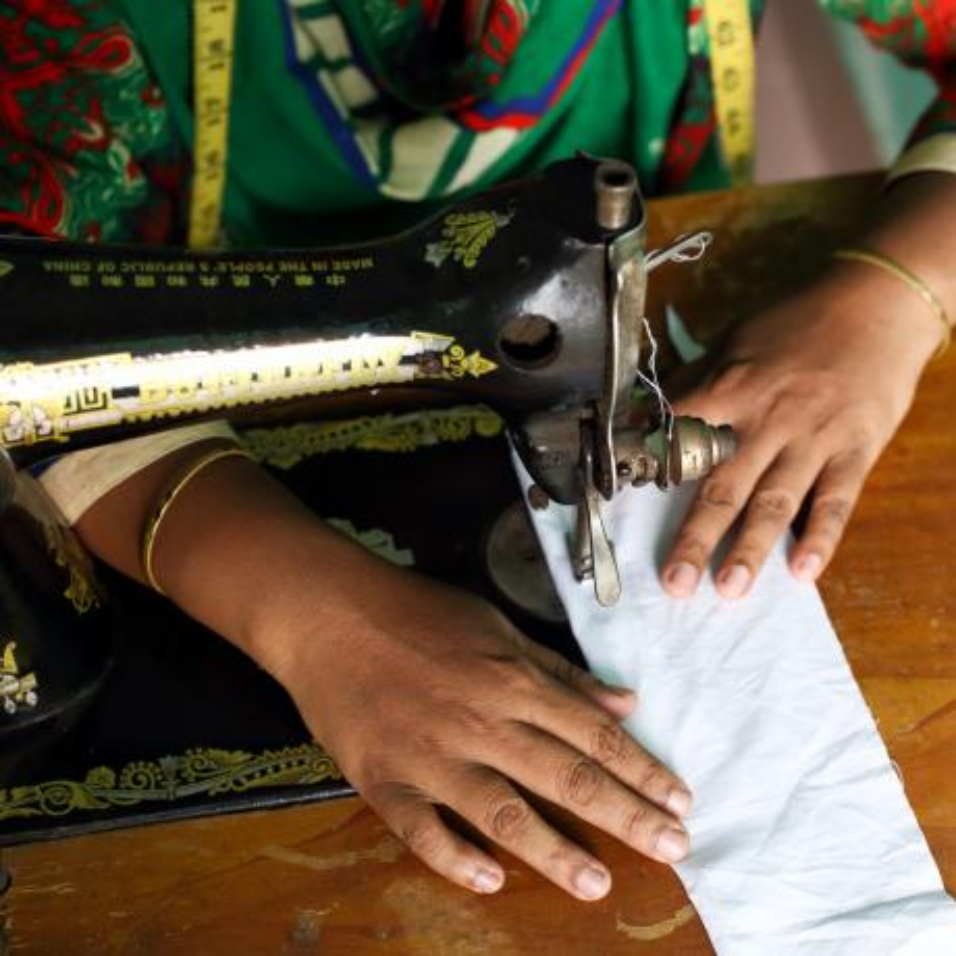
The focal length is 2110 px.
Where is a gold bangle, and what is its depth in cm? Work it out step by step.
Position in the image: (169, 501)
Edge pixels: (144, 574), (217, 449)
Size in the image = √((217 - 144)² + (574 - 449)²) = 145 px
Actual size ≈ 6.0 cm
Distance = focal length × actual size / size in the image = 2110 × 6.0 / 145 = 87.3 cm
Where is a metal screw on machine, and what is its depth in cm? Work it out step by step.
Position in the image: (672, 452)
Edge pixels: (618, 462), (736, 441)
Size in the image = √((736 - 618)² + (462 - 441)²) = 120 px
Actual size ≈ 4.4 cm
Distance = focal length × actual size / size in the image = 2110 × 4.4 / 120 = 77.4 cm
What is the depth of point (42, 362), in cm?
73.7
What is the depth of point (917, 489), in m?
0.92
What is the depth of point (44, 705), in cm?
83.2
